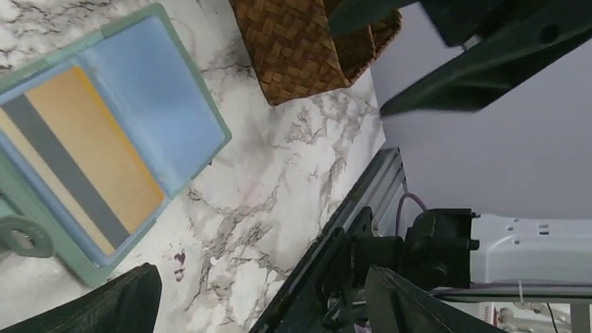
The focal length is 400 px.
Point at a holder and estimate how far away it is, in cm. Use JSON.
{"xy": [180, 109], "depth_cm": 26.8}
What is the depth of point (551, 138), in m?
0.62
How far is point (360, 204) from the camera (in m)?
0.56
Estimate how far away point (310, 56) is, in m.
0.33
